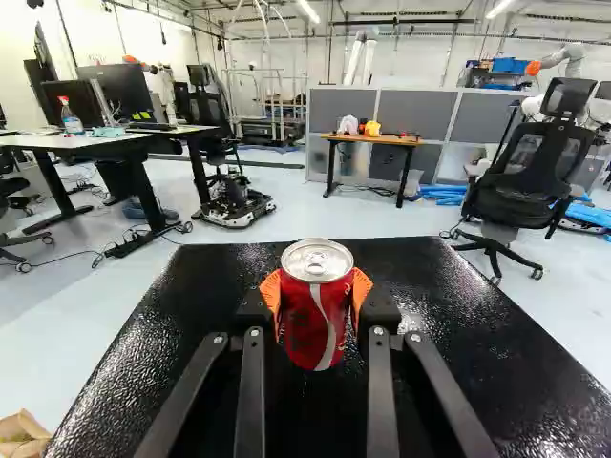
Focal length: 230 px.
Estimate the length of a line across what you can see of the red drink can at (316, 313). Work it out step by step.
Real size: about 10.9 cm
Edges: (316, 239), (316, 370)
Size in pixels = 370 - 239 = 131 px
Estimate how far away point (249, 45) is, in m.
6.102
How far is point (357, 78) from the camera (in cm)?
312.5
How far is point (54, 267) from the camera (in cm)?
151.9
